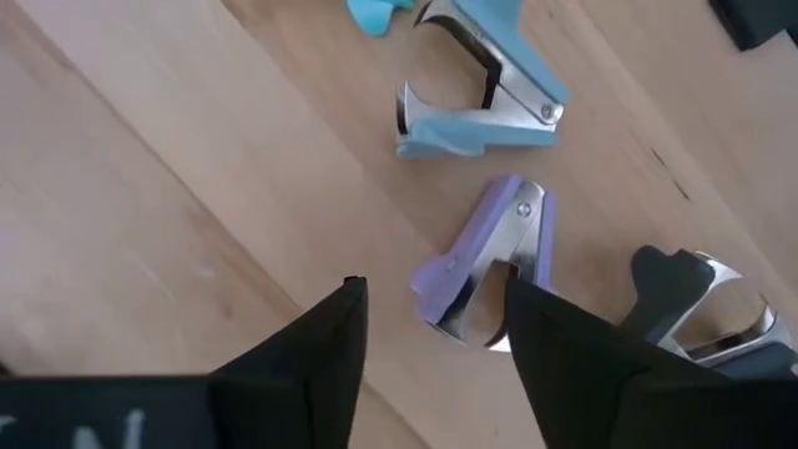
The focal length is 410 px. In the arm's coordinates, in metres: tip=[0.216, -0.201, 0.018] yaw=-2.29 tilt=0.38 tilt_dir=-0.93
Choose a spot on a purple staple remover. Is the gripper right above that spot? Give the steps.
Purple staple remover: pixel (485, 255)
Spot straight below the gripper: (430, 291)
Offset right in the picture ~ 0.016 m
Offset up in the picture ~ 0.012 m
Picture right, in the arm's axes = (cos(yaw), sin(yaw)) = (cos(-2.29), sin(-2.29)) = (-0.659, -0.752)
Picture up, in the arm's axes = (-sin(yaw), cos(yaw)) = (0.752, -0.659)
Move = offset right * picture right + offset up * picture up = 0.016 * (-0.659, -0.752) + 0.012 * (0.752, -0.659) = (-0.002, -0.020) m
Target = tip + move = (0.216, -0.201) + (-0.002, -0.020) = (0.214, -0.221) m
Distance to move = sqrt((-0.002)**2 + (-0.020)**2) = 0.02010 m
Lined up (within 0.02 m)? 0.02010 >= 0.02, so no
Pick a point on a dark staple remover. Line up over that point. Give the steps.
Dark staple remover: pixel (671, 289)
Spot straight below the gripper: (430, 291)
Offset right in the picture ~ 0.077 m
Offset up in the picture ~ 0.000 m
Picture right, in the arm's axes = (cos(yaw), sin(yaw)) = (cos(-2.29), sin(-2.29)) = (-0.659, -0.752)
Picture up, in the arm's axes = (-sin(yaw), cos(yaw)) = (0.752, -0.659)
Move = offset right * picture right + offset up * picture up = 0.077 * (-0.659, -0.752) + 0.000 * (0.752, -0.659) = (-0.051, -0.058) m
Target = tip + move = (0.216, -0.201) + (-0.051, -0.058) = (0.165, -0.259) m
Distance to move = sqrt((-0.051)**2 + (-0.058)**2) = 0.077 m
Lined up already (within 0.02 m)? 0.077 >= 0.02, so no
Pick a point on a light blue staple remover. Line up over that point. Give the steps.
Light blue staple remover: pixel (518, 114)
Spot straight below the gripper: (430, 291)
Offset right in the picture ~ 0.026 m
Offset up in the picture ~ 0.054 m
Picture right, in the arm's axes = (cos(yaw), sin(yaw)) = (cos(-2.29), sin(-2.29)) = (-0.659, -0.752)
Picture up, in the arm's axes = (-sin(yaw), cos(yaw)) = (0.752, -0.659)
Move = offset right * picture right + offset up * picture up = 0.026 * (-0.659, -0.752) + 0.054 * (0.752, -0.659) = (0.023, -0.055) m
Target = tip + move = (0.216, -0.201) + (0.023, -0.055) = (0.239, -0.256) m
Distance to move = sqrt(0.023**2 + (-0.055)**2) = 0.060 m
Lined up already (within 0.02 m)? 0.060 >= 0.02, so no
